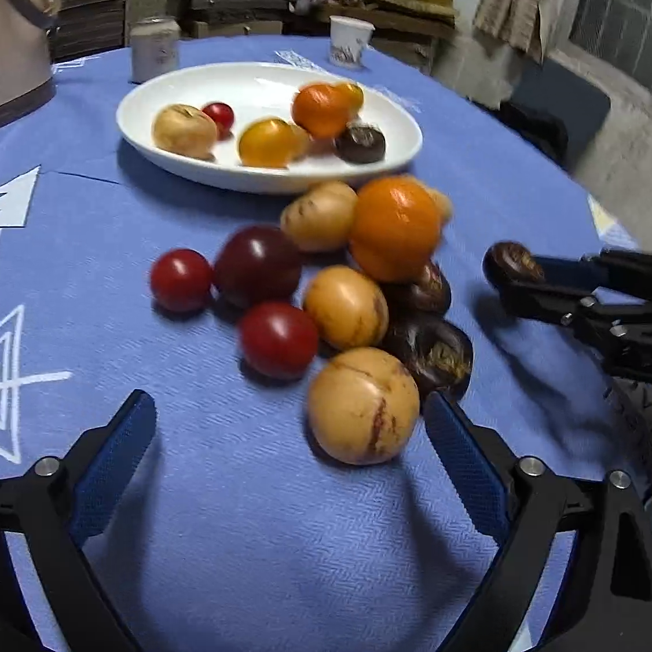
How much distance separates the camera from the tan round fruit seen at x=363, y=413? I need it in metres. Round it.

About 0.11 m.

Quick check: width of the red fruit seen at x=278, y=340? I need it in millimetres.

About 33 mm.

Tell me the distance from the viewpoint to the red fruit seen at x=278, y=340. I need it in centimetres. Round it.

About 14 cm.

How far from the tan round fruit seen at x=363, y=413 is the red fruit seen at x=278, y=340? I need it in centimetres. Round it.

About 4 cm.

